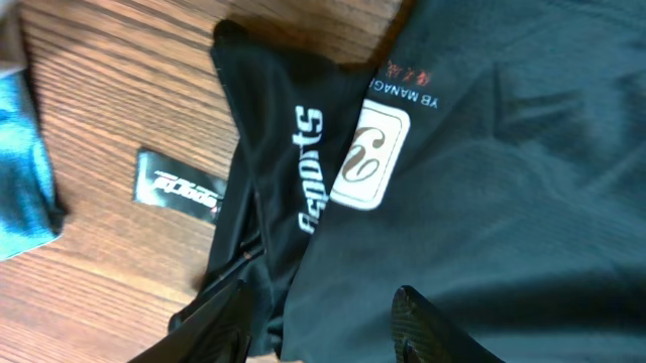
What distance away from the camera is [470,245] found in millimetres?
145

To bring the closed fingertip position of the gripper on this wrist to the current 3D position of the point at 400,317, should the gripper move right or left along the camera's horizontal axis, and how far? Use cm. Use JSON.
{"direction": "right", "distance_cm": 2.1}

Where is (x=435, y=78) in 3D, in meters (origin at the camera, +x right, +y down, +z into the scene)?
(0.039, -0.037, 0.115)

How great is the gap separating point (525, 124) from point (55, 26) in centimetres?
18.7

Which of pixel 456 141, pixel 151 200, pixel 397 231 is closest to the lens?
pixel 456 141

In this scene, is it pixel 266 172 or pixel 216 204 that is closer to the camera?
pixel 266 172

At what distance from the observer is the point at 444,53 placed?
11.0 cm

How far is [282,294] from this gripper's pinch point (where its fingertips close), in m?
0.08

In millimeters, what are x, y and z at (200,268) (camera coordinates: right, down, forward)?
(-72, 50, 189)

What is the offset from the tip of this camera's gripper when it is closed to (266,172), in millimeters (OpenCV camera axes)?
(-23, -38, 41)

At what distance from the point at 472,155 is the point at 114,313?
0.824 feet

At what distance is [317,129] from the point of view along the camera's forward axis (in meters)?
0.13

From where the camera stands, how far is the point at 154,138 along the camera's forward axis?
0.15 meters

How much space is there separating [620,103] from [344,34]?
96 millimetres

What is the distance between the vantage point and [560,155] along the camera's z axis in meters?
0.12

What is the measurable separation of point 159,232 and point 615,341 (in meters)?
0.23

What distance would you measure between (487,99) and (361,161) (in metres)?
0.05

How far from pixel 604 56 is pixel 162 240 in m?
0.21

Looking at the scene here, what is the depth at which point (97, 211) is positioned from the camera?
179 mm

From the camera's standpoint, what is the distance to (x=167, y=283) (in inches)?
7.93

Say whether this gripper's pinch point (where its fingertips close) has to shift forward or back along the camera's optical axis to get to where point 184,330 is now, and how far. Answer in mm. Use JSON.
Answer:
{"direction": "back", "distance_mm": 32}

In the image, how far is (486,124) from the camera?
12.2cm

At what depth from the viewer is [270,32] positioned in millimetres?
117

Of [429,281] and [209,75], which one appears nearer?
[209,75]

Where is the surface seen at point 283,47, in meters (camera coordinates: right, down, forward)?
(-0.015, -0.048, 0.117)

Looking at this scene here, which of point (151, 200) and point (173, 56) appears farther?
point (151, 200)

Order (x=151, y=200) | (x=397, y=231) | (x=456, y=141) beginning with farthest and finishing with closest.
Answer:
(x=151, y=200) → (x=397, y=231) → (x=456, y=141)
